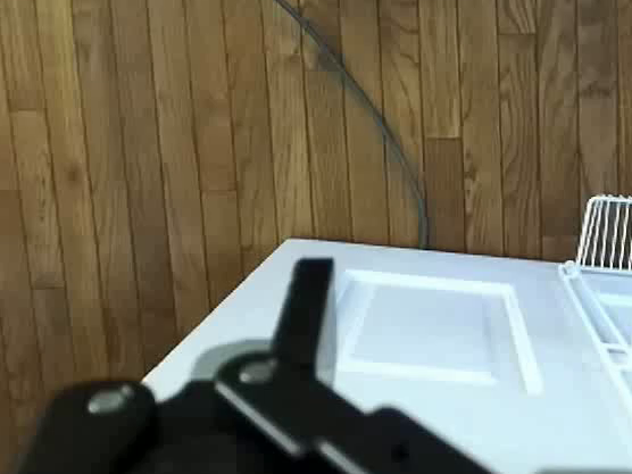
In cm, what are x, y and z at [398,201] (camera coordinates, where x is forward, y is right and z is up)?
(127.5, 12.8, 5.4)

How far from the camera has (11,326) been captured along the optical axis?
142.9 centimetres

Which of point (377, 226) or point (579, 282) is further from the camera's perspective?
point (377, 226)

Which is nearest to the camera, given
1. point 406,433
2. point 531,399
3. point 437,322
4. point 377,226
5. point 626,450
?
point 406,433

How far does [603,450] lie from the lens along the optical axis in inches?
23.80

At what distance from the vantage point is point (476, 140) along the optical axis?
1.233m

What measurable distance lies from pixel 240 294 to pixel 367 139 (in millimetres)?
360

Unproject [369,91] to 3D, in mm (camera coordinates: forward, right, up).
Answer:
(1244, 82, 219)

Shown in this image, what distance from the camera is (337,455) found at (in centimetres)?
9.3

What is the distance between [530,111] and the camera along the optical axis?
120.8cm

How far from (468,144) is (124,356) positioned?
0.653 meters

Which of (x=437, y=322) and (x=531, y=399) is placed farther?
(x=437, y=322)

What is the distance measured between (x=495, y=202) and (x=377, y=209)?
0.180 m

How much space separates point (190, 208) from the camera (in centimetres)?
133.0

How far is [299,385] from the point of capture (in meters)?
0.117

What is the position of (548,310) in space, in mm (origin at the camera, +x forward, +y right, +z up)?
(963, 274, -87)

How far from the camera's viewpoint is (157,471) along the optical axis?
0.112 metres

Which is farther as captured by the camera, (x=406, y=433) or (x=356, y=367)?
(x=356, y=367)

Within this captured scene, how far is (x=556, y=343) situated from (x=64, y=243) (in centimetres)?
84.2

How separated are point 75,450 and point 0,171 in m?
1.356

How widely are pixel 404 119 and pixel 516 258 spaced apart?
26.9 centimetres

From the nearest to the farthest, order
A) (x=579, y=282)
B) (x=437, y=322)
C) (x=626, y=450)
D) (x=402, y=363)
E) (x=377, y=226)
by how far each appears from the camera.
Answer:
1. (x=626, y=450)
2. (x=402, y=363)
3. (x=437, y=322)
4. (x=579, y=282)
5. (x=377, y=226)

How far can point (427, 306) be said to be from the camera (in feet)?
3.231
